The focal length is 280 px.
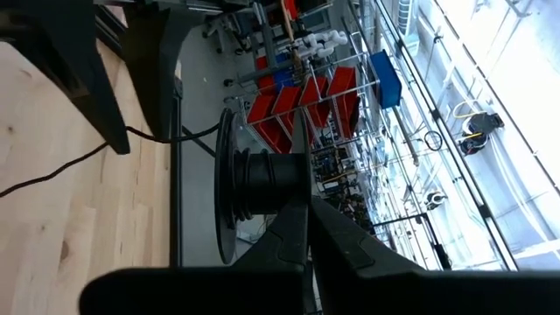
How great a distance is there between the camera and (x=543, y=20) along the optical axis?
269.3 centimetres

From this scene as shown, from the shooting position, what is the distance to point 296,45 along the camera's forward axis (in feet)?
11.113

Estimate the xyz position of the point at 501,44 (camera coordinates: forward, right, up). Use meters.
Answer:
(3.213, 2.529, 1.319)

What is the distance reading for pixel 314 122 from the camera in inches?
136.50

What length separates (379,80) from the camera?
3.021 meters

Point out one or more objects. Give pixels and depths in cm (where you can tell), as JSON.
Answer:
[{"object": "small round puck", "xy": [254, 189], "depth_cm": 12.1}, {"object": "cord", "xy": [191, 136]}]

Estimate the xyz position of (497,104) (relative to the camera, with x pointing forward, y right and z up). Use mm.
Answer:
(3492, 2693, 681)

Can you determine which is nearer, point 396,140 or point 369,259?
point 369,259

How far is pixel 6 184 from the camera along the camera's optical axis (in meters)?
0.340

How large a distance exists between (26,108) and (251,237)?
2.682 meters

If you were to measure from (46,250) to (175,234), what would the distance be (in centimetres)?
25.7

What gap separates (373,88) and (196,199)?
2265 millimetres

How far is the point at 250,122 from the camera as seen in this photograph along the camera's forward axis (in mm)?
3303

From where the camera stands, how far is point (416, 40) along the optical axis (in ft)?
15.023

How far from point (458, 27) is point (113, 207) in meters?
4.639

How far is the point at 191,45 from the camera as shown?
114.52 inches

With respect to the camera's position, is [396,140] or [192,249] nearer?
[192,249]

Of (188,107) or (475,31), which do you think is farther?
(475,31)
